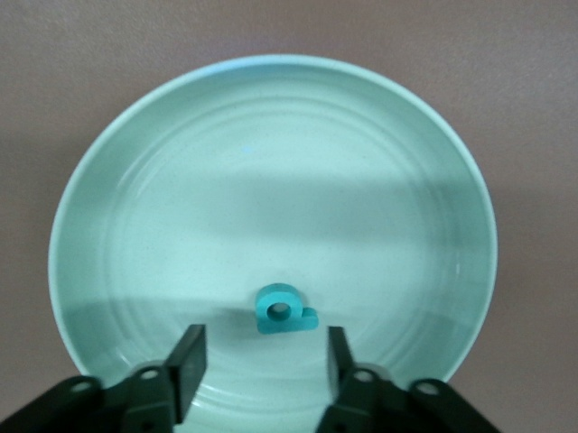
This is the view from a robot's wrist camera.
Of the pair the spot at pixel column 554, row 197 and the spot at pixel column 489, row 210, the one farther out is the spot at pixel column 554, row 197.
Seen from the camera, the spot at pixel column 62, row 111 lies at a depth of 15.3 cm.
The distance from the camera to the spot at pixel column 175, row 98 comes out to 13.4 cm.
